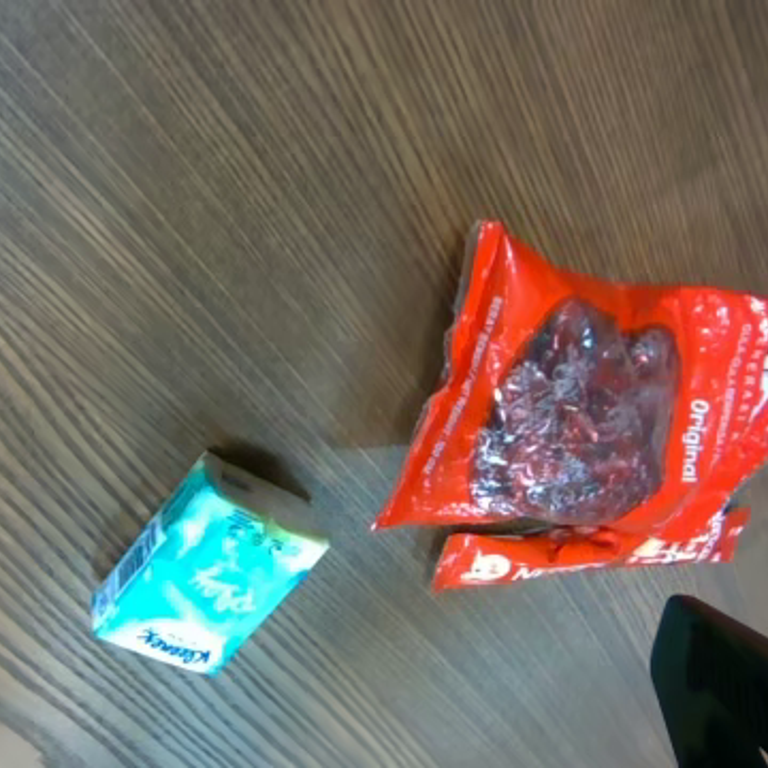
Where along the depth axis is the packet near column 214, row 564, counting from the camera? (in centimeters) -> 23.2 centimeters.
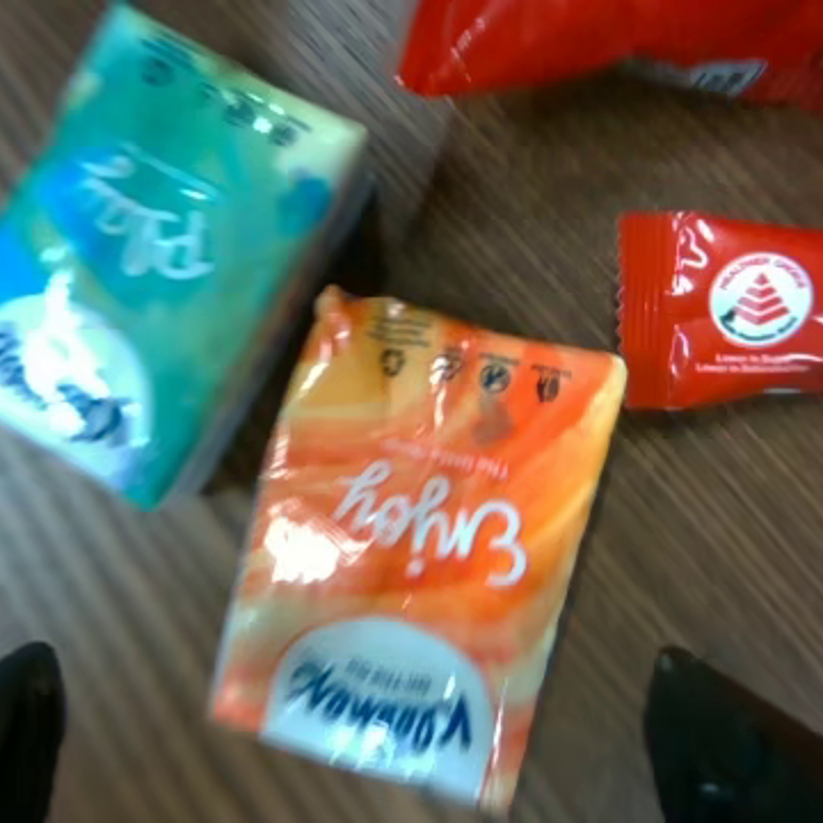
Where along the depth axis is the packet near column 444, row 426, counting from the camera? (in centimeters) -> 11.5 centimeters.
